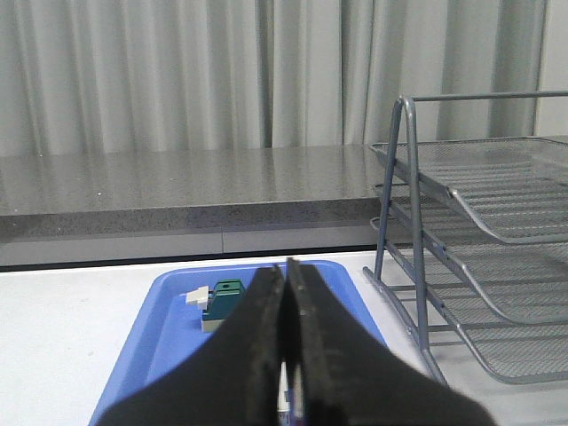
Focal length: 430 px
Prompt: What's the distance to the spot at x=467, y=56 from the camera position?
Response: 1.27 m

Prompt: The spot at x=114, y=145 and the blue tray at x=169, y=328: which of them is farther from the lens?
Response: the spot at x=114, y=145

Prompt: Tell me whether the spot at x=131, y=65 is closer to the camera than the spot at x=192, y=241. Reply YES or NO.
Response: NO

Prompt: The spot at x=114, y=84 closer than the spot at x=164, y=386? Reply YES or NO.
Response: NO

